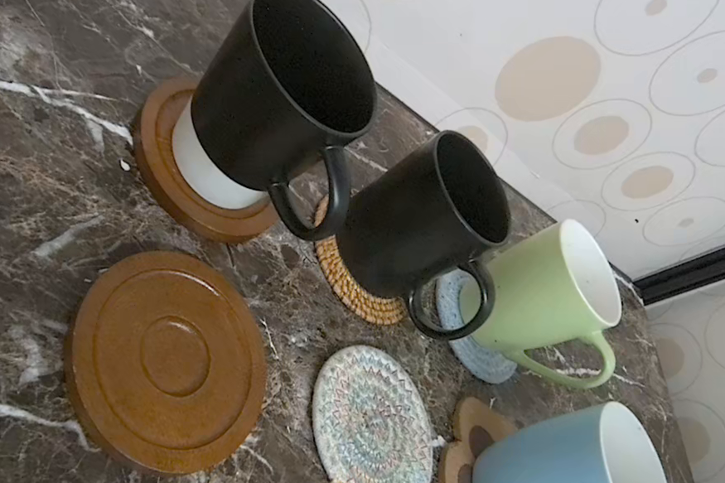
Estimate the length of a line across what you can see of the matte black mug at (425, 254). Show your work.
True size ≈ 11.4 cm
Opposite edges: (373, 293), (505, 195)
Apparent size = √((505 - 373)² + (293 - 195)²) = 164 px
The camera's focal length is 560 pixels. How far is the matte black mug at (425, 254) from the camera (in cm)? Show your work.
Depth = focal length · true size / apparent size = 560 · 11.4 / 164 = 38.9 cm
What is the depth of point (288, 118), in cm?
27.3
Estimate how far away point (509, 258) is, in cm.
44.4
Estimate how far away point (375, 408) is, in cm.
37.1
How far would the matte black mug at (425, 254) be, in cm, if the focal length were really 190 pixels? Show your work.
Depth = focal length · true size / apparent size = 190 · 11.4 / 164 = 13.2 cm
